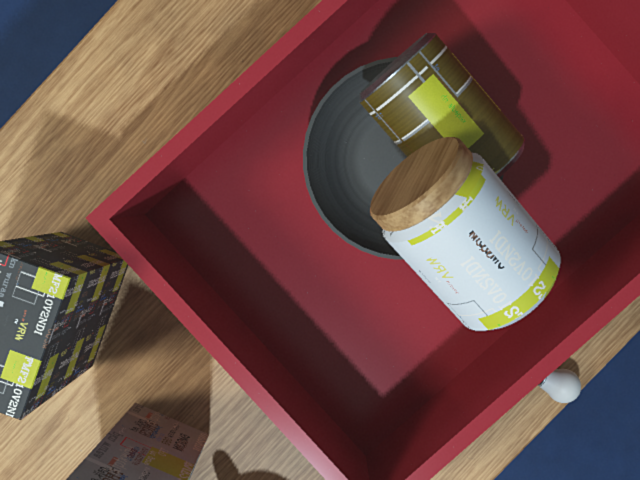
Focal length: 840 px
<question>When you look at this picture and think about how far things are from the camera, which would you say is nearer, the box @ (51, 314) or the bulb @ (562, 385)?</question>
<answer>box</answer>
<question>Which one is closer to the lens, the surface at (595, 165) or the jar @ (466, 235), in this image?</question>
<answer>jar @ (466, 235)</answer>
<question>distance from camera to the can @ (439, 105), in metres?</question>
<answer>0.591</answer>
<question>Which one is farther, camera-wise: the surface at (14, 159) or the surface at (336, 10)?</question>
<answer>surface at (14, 159)</answer>
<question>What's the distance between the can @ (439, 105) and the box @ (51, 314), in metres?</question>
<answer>0.297</answer>
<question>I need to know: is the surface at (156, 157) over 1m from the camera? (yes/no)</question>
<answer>No.</answer>
